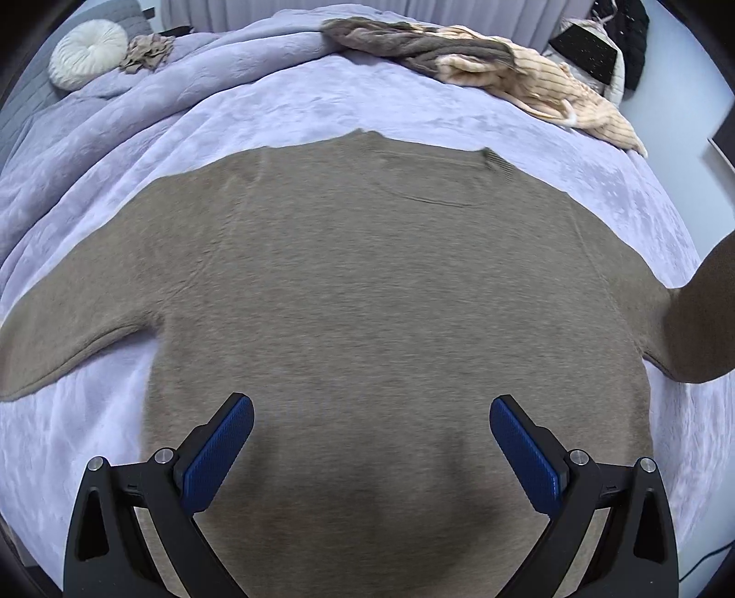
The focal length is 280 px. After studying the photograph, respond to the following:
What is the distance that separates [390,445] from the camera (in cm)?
14.3

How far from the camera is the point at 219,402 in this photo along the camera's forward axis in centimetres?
14.4

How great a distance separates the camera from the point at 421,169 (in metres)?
0.239

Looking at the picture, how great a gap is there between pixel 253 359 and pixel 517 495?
0.181 meters

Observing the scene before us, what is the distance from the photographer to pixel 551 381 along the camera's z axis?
16.3 cm

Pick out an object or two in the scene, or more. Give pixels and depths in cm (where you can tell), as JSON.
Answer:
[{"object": "small beige garment", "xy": [147, 53]}, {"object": "lavender bed cover", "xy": [256, 110], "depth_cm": 26.4}, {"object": "round white cushion", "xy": [87, 53]}, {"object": "taupe knit sweater", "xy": [367, 286], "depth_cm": 18.2}]

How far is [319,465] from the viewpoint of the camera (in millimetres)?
136

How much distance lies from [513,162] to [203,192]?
32.5 centimetres

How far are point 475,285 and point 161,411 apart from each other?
0.225m

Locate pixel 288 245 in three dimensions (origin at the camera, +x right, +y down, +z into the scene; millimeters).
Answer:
(-57, -48, 189)

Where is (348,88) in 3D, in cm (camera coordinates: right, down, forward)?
(-2.9, -31.3, 30.2)

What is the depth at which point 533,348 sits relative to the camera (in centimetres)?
17.1

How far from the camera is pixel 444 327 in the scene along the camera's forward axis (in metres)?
0.173

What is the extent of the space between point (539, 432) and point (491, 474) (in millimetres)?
85

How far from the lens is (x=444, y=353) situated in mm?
166

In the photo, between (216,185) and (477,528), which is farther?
(216,185)

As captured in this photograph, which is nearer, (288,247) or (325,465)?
(325,465)

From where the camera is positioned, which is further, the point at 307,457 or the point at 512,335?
the point at 512,335
